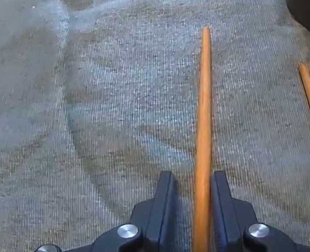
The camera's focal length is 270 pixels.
**how about the grey-blue cloth at column 109, row 38, is it farther than 13 inches from the camera
A) Yes
B) No**
B

**Let me know whether point column 298, row 144 is farther from the camera than 13 inches.
A) No
B) Yes**
A

**Looking at this photo, is point column 276, row 184 or point column 233, row 204 farther from where the picture was taken?
A) point column 276, row 184
B) point column 233, row 204**
A

**Tell me the distance from the viewpoint to point column 265, row 162.
A) 5.1 inches
B) 2.7 inches**
A

**In terms of depth, which comes first from the camera: point column 66, row 47 or point column 270, row 208?
A) point column 66, row 47
B) point column 270, row 208**
B

**Please compute the straight-line distance between point column 276, row 184 and the grey-blue cloth at column 109, row 38.
A) 2.7 inches
B) 5.4 inches**
B

**Estimate the distance from the camera to point column 276, row 131.
A) 5.3 inches
B) 9.6 inches**
A

**Calculate the distance from point column 276, row 131 to point column 270, row 208.
A) 3.4 inches
B) 1.7 inches**
B

